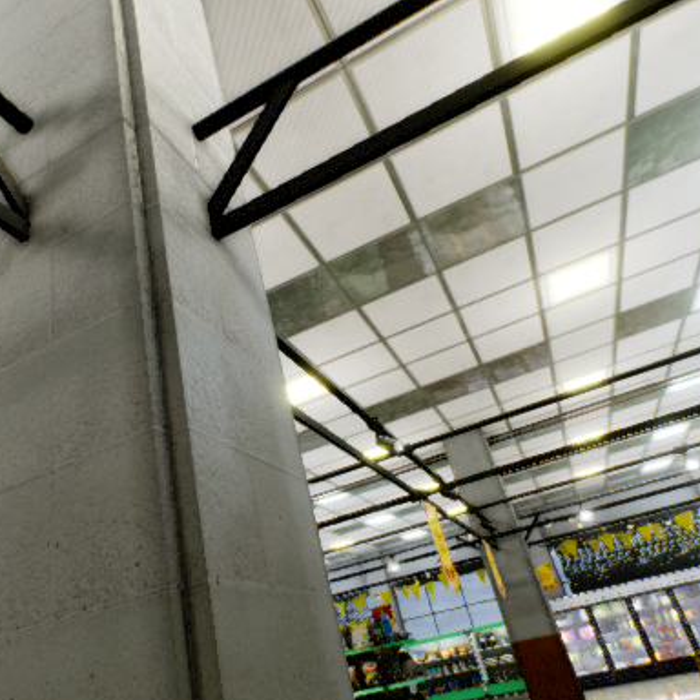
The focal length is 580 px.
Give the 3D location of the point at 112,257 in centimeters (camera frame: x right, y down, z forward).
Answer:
(-59, -22, 138)

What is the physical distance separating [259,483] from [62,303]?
0.66 m

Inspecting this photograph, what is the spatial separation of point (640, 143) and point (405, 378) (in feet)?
12.9

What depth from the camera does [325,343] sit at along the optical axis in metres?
6.77

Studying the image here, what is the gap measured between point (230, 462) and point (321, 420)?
7486mm

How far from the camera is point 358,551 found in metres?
19.2

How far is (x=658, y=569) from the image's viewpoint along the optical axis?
17.3 metres

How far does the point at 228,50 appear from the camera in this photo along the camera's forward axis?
3.48m

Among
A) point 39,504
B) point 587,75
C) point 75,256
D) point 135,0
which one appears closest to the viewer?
point 39,504

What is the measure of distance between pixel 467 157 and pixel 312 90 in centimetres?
150

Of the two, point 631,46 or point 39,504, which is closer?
point 39,504

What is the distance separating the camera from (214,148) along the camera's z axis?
6.85ft

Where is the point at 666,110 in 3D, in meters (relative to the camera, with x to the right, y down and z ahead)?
(2.41, -1.85, 4.98)

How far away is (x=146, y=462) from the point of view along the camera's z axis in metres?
1.11

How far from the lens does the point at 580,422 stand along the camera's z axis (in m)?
11.9

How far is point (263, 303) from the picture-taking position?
194cm

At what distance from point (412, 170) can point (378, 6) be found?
1396 millimetres

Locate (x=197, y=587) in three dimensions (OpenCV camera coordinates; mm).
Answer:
(-282, 438, 1023)

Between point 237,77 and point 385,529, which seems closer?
point 237,77

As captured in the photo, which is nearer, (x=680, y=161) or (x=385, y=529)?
(x=680, y=161)

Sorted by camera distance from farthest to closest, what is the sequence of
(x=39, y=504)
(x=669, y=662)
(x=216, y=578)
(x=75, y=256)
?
(x=669, y=662)
(x=75, y=256)
(x=39, y=504)
(x=216, y=578)

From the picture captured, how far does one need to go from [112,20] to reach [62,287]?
3.11 feet

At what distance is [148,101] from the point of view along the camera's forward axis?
1664 millimetres
